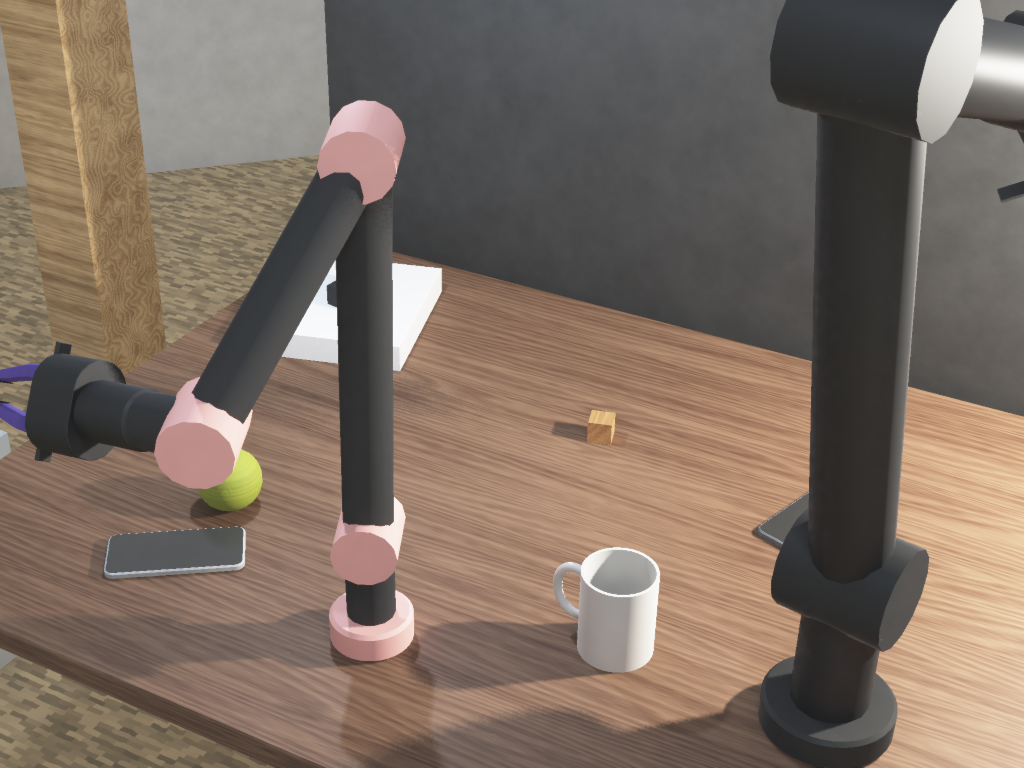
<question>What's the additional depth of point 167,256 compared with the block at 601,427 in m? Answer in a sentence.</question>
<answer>Behind the block at 601,427, at a greater camera distance, sits point 167,256, by 2.5 metres.</answer>
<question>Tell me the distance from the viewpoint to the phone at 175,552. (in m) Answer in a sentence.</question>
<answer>Seen from the camera, the phone at 175,552 lies at a depth of 1.7 metres.</answer>
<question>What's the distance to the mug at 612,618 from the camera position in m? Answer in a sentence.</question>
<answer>The scene depth at the mug at 612,618 is 1.5 metres.</answer>
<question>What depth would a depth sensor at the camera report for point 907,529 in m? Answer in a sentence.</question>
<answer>Point 907,529 lies at roughly 1.8 metres from the camera.</answer>
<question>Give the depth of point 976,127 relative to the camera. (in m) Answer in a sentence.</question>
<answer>The z-distance from the camera to point 976,127 is 1.8 metres.</answer>
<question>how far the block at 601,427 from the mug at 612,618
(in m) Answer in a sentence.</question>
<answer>Measured in 3D, the distance from the block at 601,427 to the mug at 612,618 is 0.4 metres.</answer>
